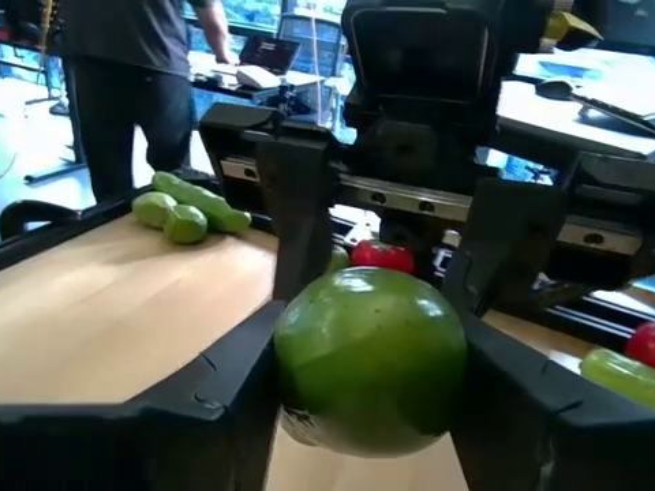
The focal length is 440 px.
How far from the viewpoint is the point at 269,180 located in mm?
174

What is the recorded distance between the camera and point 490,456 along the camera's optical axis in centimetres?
7.5

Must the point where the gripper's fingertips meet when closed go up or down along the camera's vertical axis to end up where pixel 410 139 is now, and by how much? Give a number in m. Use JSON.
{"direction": "up", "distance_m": 0.062}

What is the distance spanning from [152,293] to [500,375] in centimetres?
42.1

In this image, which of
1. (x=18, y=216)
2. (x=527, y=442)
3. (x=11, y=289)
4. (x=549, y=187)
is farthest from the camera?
(x=18, y=216)

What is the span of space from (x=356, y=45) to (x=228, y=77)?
2.194 m

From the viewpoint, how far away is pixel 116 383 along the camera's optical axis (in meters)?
0.332

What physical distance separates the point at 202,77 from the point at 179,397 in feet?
7.491

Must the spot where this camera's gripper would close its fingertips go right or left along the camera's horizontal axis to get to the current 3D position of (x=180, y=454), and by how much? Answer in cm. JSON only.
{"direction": "left", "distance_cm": 2.3}

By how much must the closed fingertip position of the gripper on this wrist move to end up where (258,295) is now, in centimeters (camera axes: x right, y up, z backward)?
(-8.0, -3.2, -35.4)

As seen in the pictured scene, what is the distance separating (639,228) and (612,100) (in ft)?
2.753

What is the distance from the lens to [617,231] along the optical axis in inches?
6.05

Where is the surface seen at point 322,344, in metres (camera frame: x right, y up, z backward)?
(-0.001, -0.018, -0.081)

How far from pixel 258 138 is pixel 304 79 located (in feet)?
8.094

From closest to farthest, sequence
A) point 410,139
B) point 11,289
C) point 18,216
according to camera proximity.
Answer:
point 410,139 < point 11,289 < point 18,216

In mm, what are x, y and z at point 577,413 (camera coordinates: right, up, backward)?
(33, -22, -58)

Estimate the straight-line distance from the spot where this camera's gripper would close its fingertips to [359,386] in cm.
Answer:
3.2

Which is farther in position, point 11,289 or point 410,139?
point 11,289

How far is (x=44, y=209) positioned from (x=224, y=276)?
0.733ft

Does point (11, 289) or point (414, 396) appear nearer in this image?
point (414, 396)

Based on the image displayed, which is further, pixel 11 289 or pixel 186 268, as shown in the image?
pixel 186 268

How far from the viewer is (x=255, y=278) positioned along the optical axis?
49.0 cm

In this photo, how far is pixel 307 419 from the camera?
0.276 feet

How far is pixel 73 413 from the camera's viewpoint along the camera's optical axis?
0.035 m

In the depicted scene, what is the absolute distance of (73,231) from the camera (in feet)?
1.652

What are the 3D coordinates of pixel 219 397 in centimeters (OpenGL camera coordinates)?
(-1.6, -2.2, -6.2)

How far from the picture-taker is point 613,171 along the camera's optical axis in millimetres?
142
